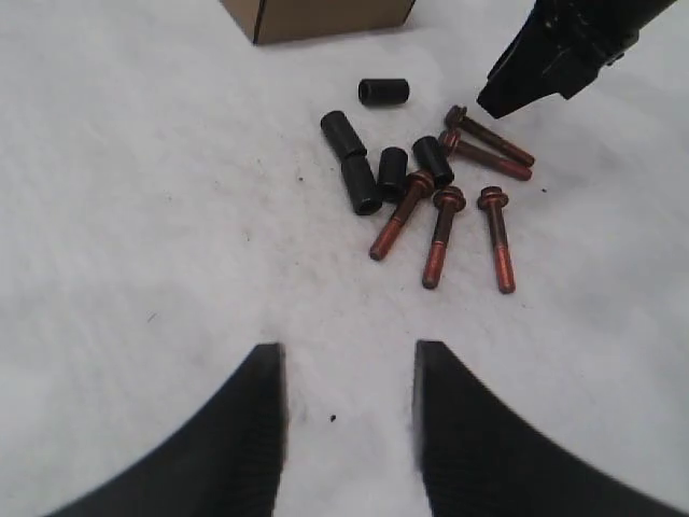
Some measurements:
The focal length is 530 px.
<question>how far is it the surface at 334,129 to the surface at 140,122
A rough figure will do.</question>
<answer>approx. 4 inches</answer>
<question>Report the point-to-point distance between the surface at 146,400 and the surface at 545,499. A rough figure will do.</question>
<answer>approx. 7 inches</answer>
<question>Distance of the surface at 243,94 from the lens? A rough figure will do.</question>
<answer>approx. 14 inches</answer>
